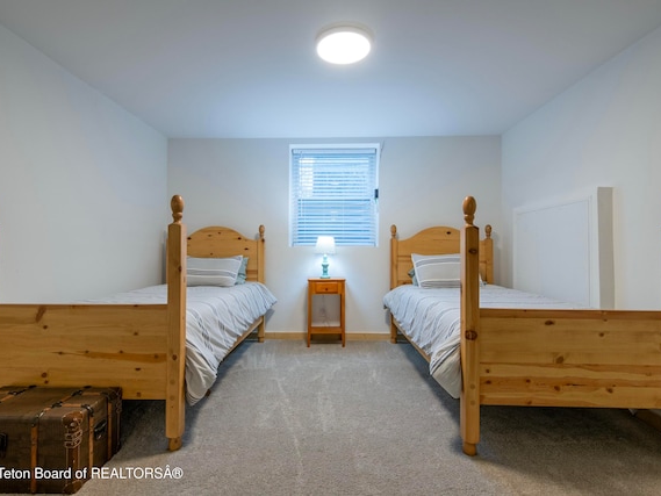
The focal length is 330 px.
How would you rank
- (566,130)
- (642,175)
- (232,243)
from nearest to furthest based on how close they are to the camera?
(642,175) < (566,130) < (232,243)

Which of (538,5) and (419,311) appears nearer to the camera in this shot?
(538,5)

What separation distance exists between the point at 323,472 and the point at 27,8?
252cm

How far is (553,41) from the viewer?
72.4 inches

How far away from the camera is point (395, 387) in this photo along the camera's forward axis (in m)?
2.19

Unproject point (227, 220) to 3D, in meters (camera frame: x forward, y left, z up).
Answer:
(3.42, 1.10, 0.30)

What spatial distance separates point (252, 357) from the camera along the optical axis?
2783 millimetres

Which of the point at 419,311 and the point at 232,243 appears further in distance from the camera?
the point at 232,243

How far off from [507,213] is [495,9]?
2160mm

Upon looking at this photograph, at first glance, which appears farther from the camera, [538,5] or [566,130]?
[566,130]

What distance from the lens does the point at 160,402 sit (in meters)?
1.94

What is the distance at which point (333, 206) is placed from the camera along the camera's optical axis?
3540mm

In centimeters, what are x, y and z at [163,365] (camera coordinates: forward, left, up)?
(145, 76, -53)

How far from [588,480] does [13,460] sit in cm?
221

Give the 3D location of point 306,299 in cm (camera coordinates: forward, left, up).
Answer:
(339, 26, -53)

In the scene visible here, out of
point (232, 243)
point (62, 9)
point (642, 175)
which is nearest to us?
point (62, 9)

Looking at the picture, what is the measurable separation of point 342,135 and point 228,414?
2677mm

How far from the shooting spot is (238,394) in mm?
2055

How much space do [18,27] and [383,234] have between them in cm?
299

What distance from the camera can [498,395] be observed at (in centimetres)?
144

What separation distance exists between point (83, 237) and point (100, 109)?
3.22 ft

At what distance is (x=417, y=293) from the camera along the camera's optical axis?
104 inches

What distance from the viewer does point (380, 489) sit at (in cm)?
124
